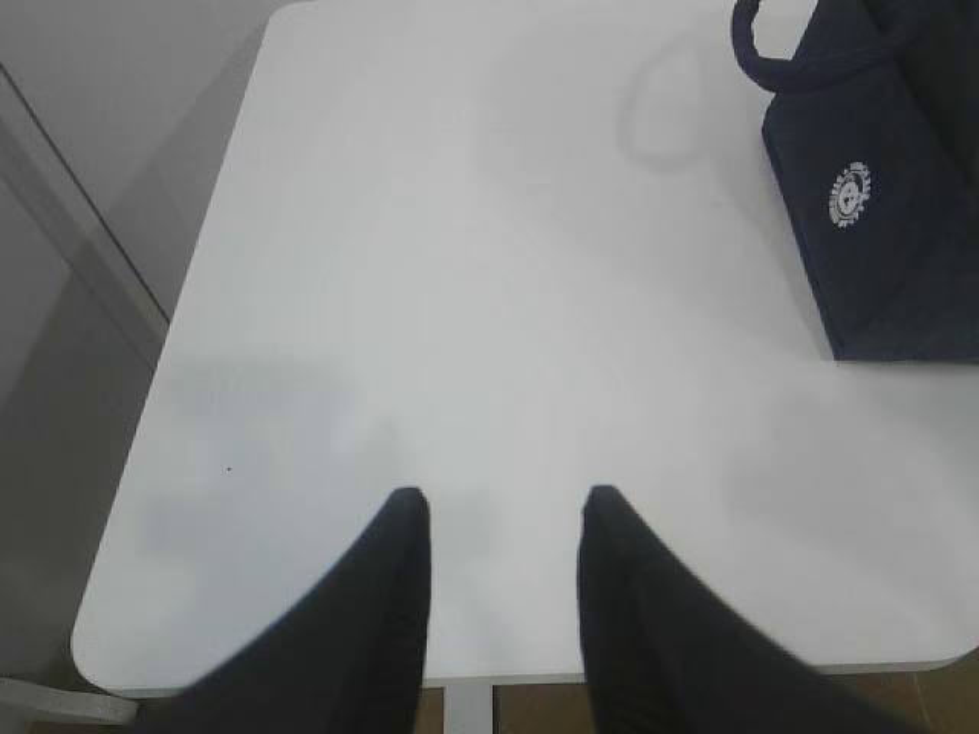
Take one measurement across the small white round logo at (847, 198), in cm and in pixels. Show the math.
Physical size ≈ 3.1 cm
Endpoints: (835, 223), (864, 164)
Size in pixels = sqrt((864 - 835)^2 + (223 - 164)^2) = 66 px
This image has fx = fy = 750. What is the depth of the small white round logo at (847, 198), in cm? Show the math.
Distance from the camera = focal length * physical size / size in pixels = 750 * 3.1 / 66 = 35.2 cm
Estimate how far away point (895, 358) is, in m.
0.362
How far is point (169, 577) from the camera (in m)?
0.328
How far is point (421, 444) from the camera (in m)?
0.361
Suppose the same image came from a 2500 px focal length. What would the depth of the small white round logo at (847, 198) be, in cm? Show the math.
Distance from the camera = focal length * physical size / size in pixels = 2500 * 3.1 / 66 = 117.4 cm
